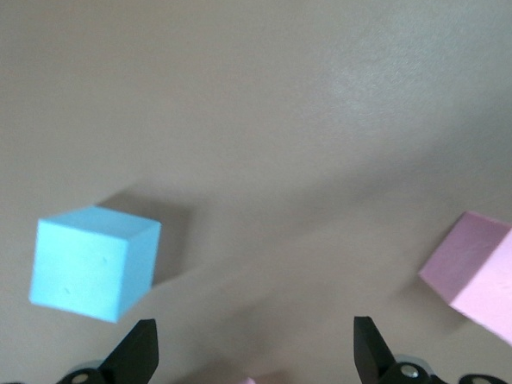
In a mirrored copy of the camera image, which side of the light blue block at 96,252 would the small matte pink foam cube at 489,269 appear on: right or left?
Answer: Left
If someone pokes the right side of the light blue block at 96,252 from the camera's perspective, does it slide closer or farther with respect to the small matte pink foam cube at 489,269?
Answer: Farther
